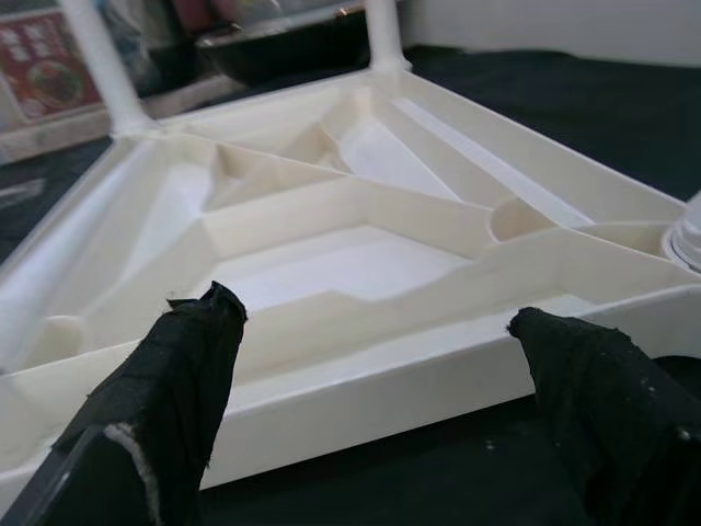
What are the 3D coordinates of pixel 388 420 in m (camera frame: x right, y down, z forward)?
(0.011, 0.050, 0.143)

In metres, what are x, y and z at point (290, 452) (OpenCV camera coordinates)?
(-0.020, 0.059, 0.140)

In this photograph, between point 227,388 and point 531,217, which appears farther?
point 531,217

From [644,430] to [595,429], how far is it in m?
0.011

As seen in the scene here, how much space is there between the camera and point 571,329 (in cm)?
8.2

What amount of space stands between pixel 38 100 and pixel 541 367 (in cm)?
106.5

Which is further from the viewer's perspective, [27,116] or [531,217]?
[27,116]

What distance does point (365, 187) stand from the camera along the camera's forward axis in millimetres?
248

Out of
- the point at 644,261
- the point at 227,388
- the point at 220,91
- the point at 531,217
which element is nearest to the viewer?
the point at 227,388

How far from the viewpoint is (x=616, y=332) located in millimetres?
77

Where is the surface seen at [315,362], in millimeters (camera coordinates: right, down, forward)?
(-14, 37, 168)

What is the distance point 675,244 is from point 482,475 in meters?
0.099

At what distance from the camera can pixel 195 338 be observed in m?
0.076

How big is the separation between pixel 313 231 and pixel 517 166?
12.3cm

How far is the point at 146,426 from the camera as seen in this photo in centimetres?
5.8

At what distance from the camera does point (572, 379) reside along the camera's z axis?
0.079 meters

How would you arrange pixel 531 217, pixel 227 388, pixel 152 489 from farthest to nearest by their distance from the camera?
pixel 531 217 → pixel 227 388 → pixel 152 489

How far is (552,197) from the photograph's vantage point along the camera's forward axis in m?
0.224

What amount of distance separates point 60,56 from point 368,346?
0.976m

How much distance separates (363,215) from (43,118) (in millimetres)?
909

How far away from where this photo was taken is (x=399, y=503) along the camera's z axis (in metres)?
0.133

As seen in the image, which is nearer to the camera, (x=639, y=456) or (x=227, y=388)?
(x=639, y=456)

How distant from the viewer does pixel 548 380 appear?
0.288 ft
